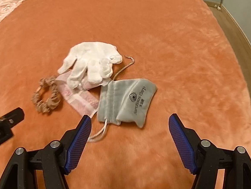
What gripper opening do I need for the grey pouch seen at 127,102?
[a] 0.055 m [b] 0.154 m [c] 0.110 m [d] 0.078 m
d
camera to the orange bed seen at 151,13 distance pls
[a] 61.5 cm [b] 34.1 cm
b
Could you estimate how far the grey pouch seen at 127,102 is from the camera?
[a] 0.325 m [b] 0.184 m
b
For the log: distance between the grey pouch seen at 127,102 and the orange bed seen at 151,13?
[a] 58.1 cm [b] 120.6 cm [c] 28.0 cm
c
